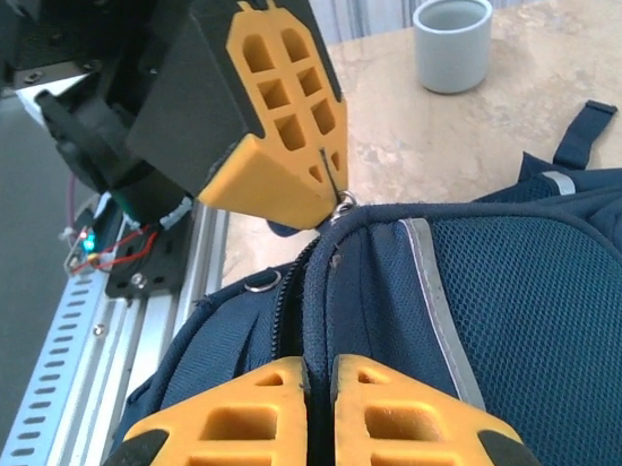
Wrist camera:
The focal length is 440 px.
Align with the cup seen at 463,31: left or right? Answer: right
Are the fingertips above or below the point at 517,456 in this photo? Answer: above
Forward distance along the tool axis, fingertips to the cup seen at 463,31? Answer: 14.8 inches
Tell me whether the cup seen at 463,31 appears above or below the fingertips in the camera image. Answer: above
